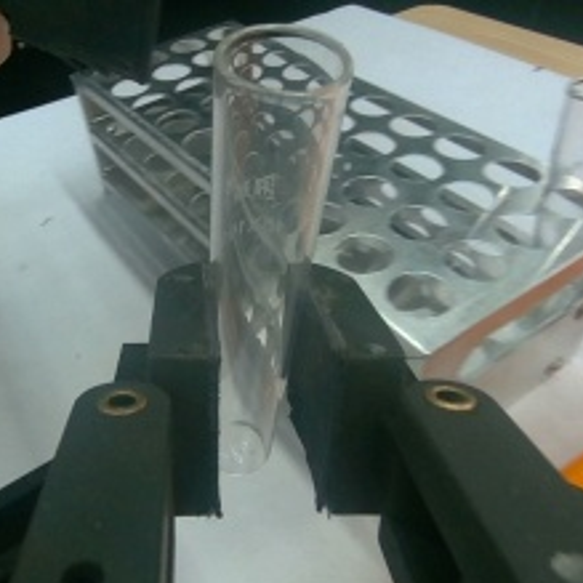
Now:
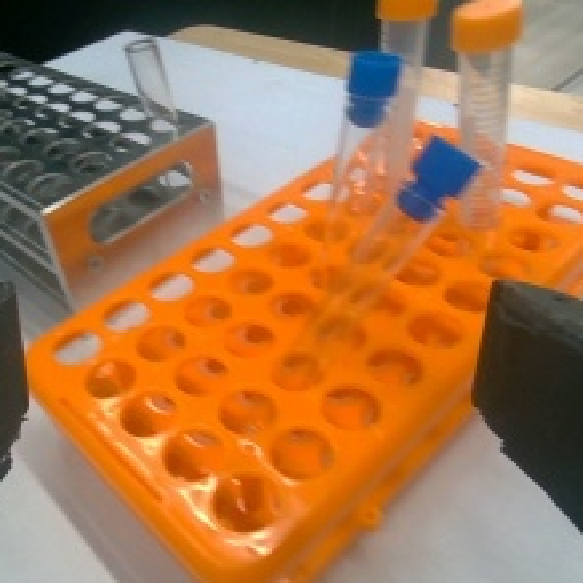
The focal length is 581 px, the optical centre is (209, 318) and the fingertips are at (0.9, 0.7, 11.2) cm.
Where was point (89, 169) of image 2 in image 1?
[469, 271]
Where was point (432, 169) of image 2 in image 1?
out of view
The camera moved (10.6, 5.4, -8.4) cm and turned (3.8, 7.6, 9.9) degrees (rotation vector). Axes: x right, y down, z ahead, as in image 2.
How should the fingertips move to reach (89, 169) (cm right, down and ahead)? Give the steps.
Match in image 1: (469, 271)
Lens distortion: small
With the camera's turn undone = (469, 271) rotated by (-3.8, -7.6, -9.9) degrees = (373, 276)
Parallax in x = 373 - 89 = 284 px
Pixels from centre = 373 - 209 = 164 px
Depth = (focal length * move right - pixels from centre * move ahead) / parallax = (581 * 10.6 - 164 * (-8.4)) / 284 = (6158.6 - (-1377.6)) / 284 = 7536.2 / 284 = 26.5 cm
Right of the camera = (x - centre x) * depth / focal length = (89 - 209) * 26.5 / 581 = -5.5 cm
Down from the camera = (y - centre y) * depth / focal length = (169 - 318) * 26.5 / 581 = -6.8 cm
From the fingertips = (right, down, depth) - fingertips = (-5.5, -6.8, 26.5) - (0.9, 0.7, 11.2) = (-6.4, -7.5, 15.3) cm
Between the fingers? no
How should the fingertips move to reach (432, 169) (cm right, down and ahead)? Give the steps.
Match in image 1: out of view, so can't triangulate
Estimated depth: about 15.4 cm
Right of the camera = (x - centre x) * depth / focal length = (432 - 209) * 15.4 / 581 = 5.9 cm
Down from the camera = (y - centre y) * depth / focal length = (169 - 318) * 15.4 / 581 = -3.9 cm
From the fingertips = (right, down, depth) - fingertips = (5.9, -3.9, 15.4) - (0.9, 0.7, 11.2) = (5.0, -4.6, 4.2) cm
Between the fingers? no
